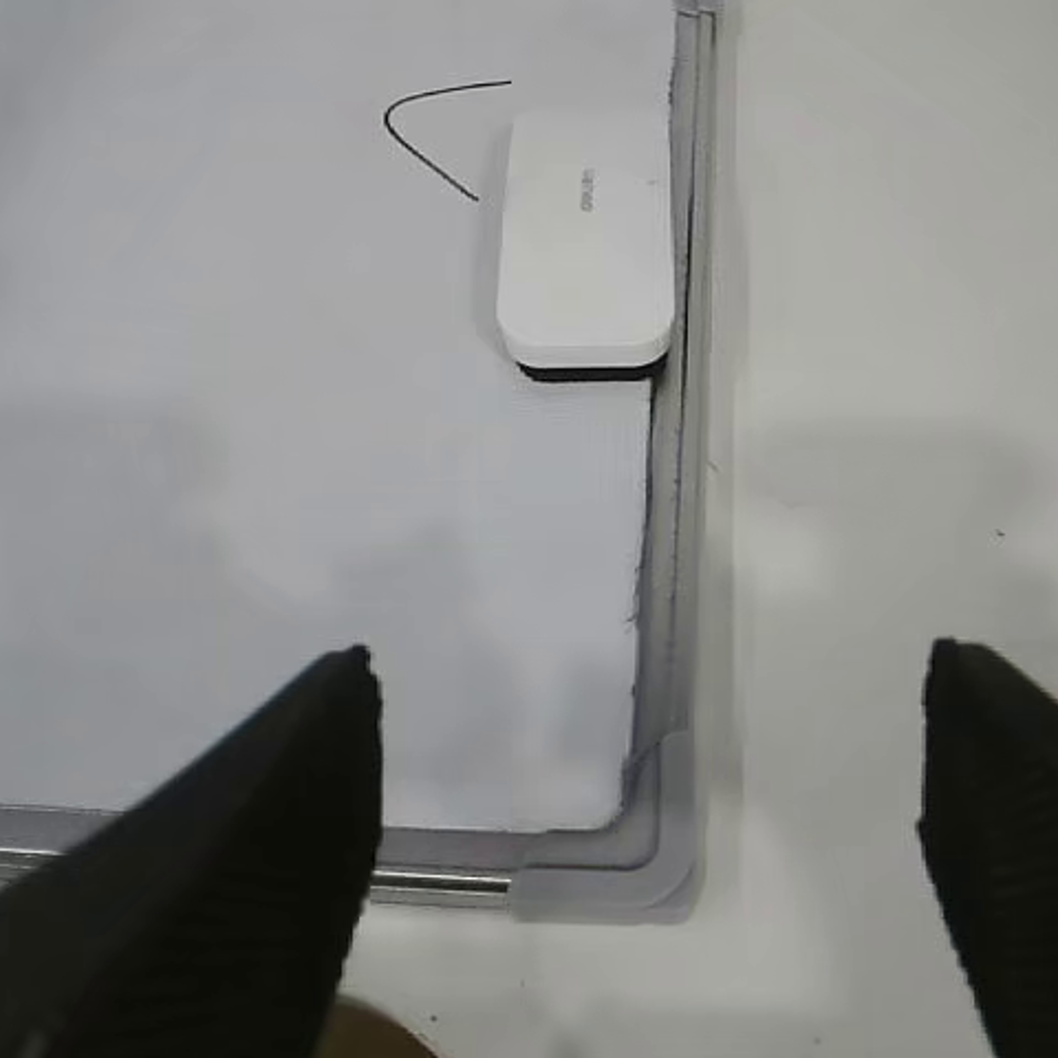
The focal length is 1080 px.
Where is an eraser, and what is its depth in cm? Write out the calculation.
Pixel: (587, 243)
Edge pixels: (503, 245), (671, 245)
Apparent span = 671 - 503 = 168 px
Real span ~ 6.1 cm
Depth = focal length * real span / apparent span = 1080 * 6.1 / 168 = 39.2 cm
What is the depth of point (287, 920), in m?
0.090
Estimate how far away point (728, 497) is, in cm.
36.2
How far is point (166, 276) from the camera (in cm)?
41.0
